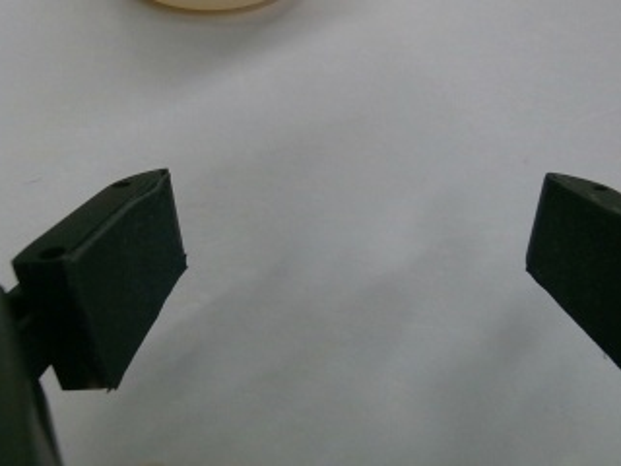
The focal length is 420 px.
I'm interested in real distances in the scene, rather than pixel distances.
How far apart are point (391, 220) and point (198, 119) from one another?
0.081 m

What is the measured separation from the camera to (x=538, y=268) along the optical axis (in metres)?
0.094

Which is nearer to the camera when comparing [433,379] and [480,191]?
[433,379]

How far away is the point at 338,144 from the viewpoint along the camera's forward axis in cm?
15.5

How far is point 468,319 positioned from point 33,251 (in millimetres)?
109

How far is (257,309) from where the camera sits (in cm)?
12.4

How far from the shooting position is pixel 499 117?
0.162 metres

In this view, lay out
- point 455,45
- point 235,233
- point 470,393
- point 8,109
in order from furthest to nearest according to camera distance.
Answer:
point 455,45
point 8,109
point 235,233
point 470,393

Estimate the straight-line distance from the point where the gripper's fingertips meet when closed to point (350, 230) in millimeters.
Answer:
31

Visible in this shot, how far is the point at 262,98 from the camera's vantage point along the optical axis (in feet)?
0.541

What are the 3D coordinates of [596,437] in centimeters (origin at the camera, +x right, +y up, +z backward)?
(7.7, -5.5, -10.8)

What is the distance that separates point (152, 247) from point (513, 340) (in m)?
0.102

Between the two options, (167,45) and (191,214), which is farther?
(167,45)

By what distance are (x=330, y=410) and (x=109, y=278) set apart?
68mm

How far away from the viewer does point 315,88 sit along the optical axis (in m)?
0.168

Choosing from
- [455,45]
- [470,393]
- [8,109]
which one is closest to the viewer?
[470,393]

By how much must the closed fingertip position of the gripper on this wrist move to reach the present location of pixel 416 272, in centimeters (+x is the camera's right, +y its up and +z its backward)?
(2.3, -1.7, -2.3)

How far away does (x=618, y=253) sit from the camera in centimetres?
7.2

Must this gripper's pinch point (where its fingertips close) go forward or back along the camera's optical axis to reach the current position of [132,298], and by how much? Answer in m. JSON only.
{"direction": "back", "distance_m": 0.027}

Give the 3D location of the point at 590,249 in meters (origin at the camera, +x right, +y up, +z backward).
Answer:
(0.054, -0.003, -0.078)

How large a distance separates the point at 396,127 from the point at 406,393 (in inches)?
3.77

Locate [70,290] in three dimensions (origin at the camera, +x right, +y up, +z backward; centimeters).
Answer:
(-3.6, -0.9, -6.5)

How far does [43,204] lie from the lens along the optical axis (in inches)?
5.53

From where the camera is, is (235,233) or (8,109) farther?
(8,109)

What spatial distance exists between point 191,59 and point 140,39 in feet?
0.083

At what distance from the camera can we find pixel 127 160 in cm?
15.0

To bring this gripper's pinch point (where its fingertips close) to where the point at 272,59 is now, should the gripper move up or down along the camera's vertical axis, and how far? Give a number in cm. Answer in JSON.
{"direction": "up", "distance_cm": 6.8}
